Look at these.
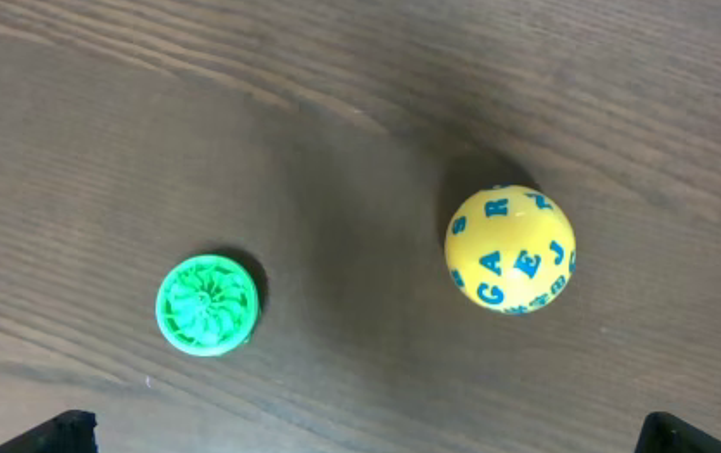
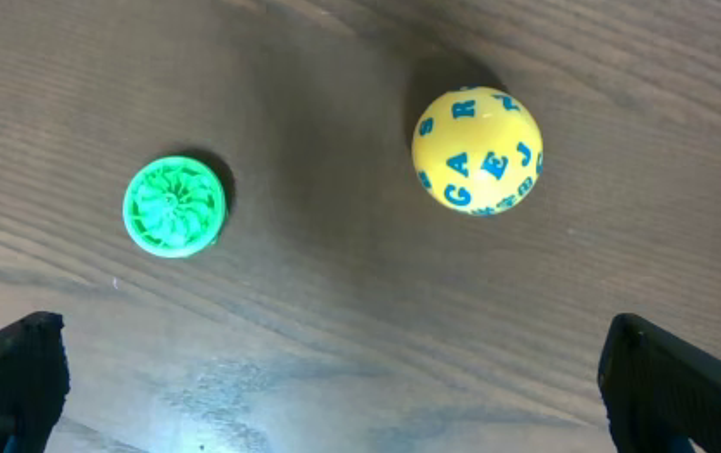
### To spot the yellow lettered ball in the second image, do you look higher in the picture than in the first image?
yes

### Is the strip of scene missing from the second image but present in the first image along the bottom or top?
top

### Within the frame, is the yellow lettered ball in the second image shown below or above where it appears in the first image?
above

